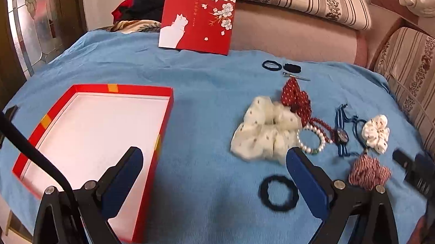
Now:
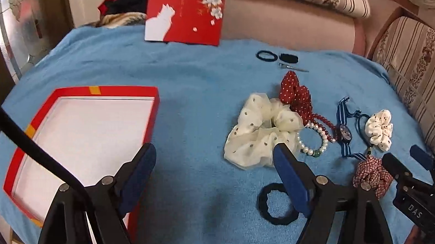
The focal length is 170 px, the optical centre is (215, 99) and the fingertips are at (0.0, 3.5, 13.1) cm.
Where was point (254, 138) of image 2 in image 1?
[257, 134]
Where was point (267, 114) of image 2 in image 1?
[270, 114]
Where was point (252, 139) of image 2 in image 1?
[256, 134]
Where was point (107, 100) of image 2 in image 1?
[125, 98]
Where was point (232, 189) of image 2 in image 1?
[236, 178]
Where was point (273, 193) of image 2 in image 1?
[273, 183]
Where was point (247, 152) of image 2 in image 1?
[251, 145]
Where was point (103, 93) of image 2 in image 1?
[120, 91]
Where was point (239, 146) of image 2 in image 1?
[244, 140]
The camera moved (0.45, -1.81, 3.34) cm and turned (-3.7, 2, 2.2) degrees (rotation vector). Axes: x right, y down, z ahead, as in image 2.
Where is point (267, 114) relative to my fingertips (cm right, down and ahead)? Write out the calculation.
Match in image 1: (270, 114)
Lens distortion: small
With the camera's turn undone = (270, 114) rotated by (3.7, -2, -2.2) degrees = (264, 101)
Shift in y = 101 − 114 = -13 px
Pixels from centre = 101 − 99 = 2 px
Depth = (focal length × move down − pixels from centre × move ahead) ÷ shift = (170 × (-1.81) − 2 × 3.34) ÷ (-13) = (-307.7 − 6.68) ÷ (-13) = -314.38 ÷ (-13) = 24.2 cm
Right of the camera ≈ 7.7 cm
Down from the camera ≈ 2.2 cm
From the fingertips = (right, down, depth) − fingertips = (7.7, 2.2, 24.2) − (0.0, 3.5, 13.1) = (7.7, -1.3, 11.1) cm
Between the fingers? no
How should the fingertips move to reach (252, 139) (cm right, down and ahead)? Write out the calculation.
Match in image 1: (256, 134)
Lens distortion: small
With the camera's turn undone = (256, 134) rotated by (3.7, -2, -2.2) degrees = (250, 121)
Shift in y = 121 − 139 = -18 px
Pixels from centre = 121 − 99 = 22 px
Depth = (focal length × move down − pixels from centre × move ahead) ÷ shift = (170 × (-1.81) − 22 × 3.34) ÷ (-18) = (-307.7 − 73.48) ÷ (-18) = -381.18 ÷ (-18) = 21.2 cm
Right of the camera ≈ 4.9 cm
Down from the camera ≈ 5.2 cm
From the fingertips = (right, down, depth) − fingertips = (4.9, 5.2, 21.2) − (0.0, 3.5, 13.1) = (4.9, 1.7, 8.1) cm
Between the fingers? no
